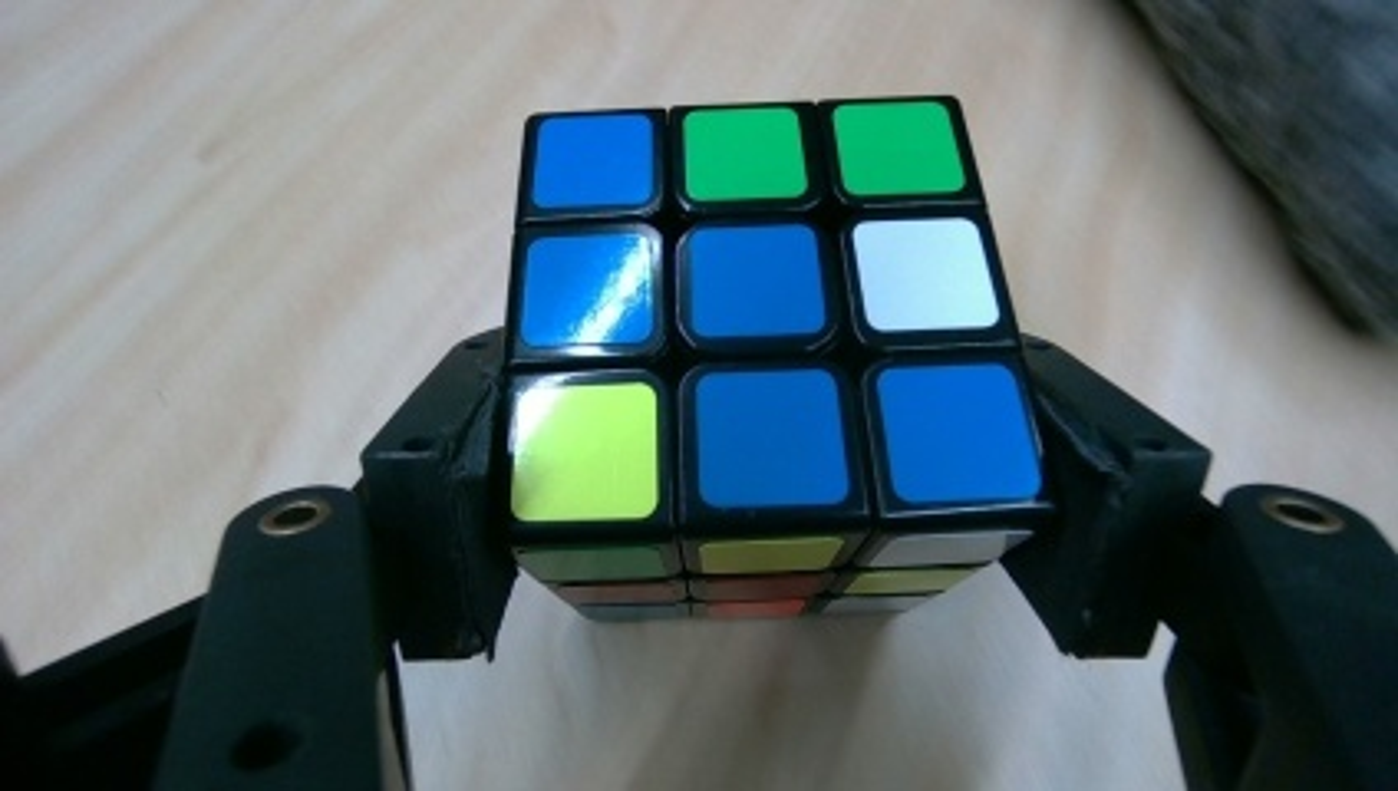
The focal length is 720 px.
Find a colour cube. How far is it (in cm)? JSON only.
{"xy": [769, 439], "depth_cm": 7.5}
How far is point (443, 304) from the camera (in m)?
0.149
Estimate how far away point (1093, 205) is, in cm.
15.3
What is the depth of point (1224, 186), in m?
0.153
